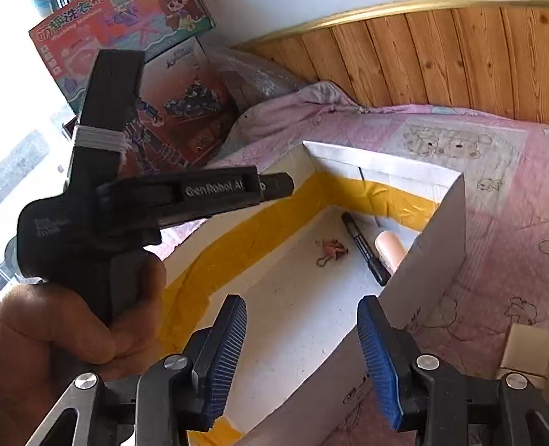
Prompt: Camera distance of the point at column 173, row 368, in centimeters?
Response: Approximately 7.5 centimeters.

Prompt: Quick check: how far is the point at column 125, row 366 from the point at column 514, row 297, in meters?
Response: That's roughly 0.349 meters.

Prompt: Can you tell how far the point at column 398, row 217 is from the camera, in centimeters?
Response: It's roughly 35.4 centimeters from the lens.

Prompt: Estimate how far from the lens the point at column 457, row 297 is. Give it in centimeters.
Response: About 27.7 centimeters.

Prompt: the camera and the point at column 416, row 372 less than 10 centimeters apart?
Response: yep

